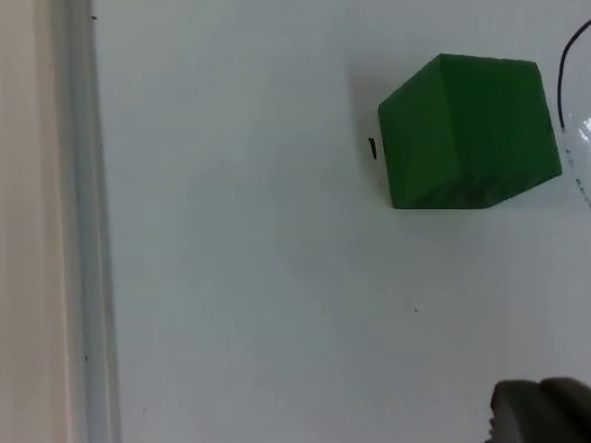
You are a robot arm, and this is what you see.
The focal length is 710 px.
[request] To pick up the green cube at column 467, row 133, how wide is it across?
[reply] roughly 0.070 m
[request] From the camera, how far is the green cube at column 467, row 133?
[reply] roughly 0.274 m
